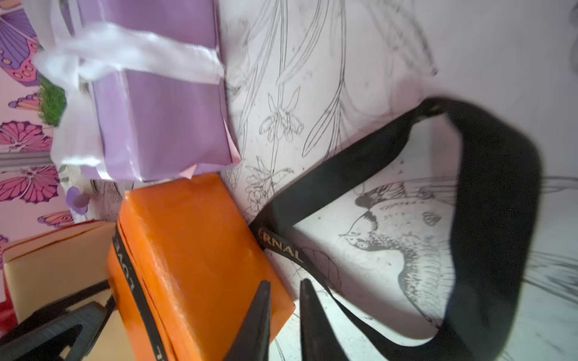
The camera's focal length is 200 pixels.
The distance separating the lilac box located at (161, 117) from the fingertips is 127 mm.
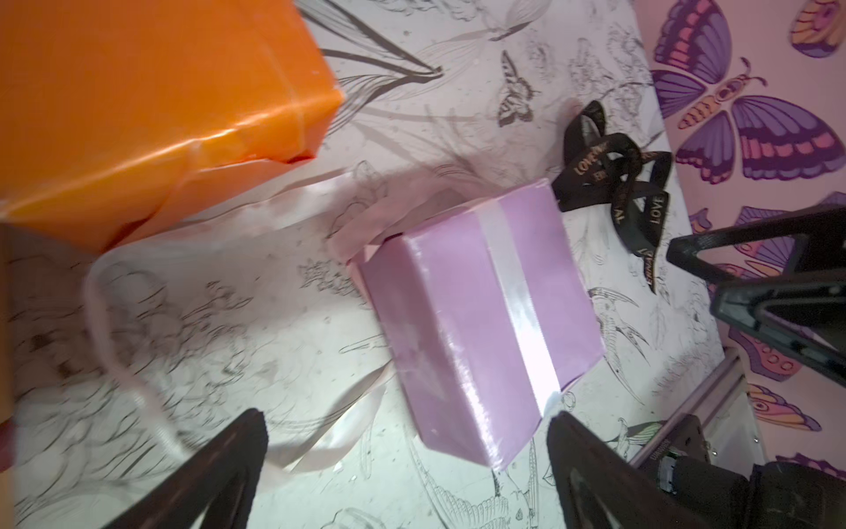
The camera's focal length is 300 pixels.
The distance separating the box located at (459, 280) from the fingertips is 84 mm.
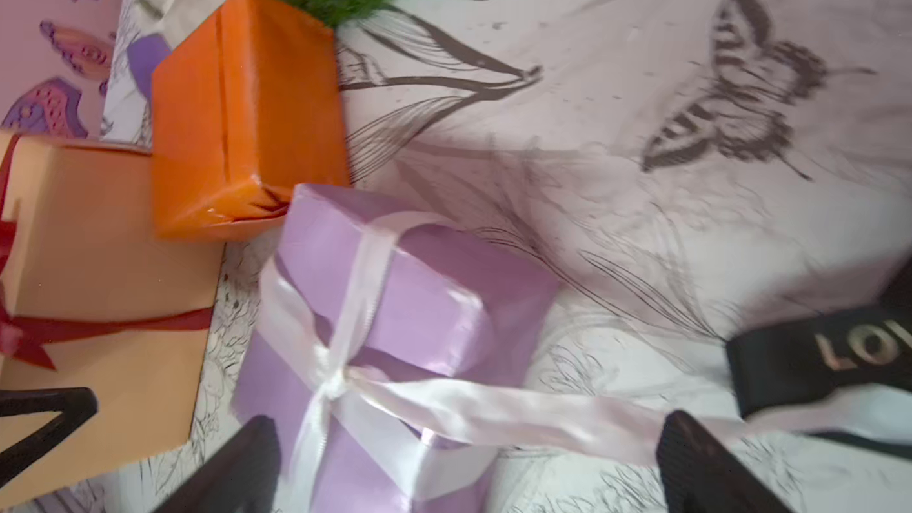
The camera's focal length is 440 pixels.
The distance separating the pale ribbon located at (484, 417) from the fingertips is 77 mm.
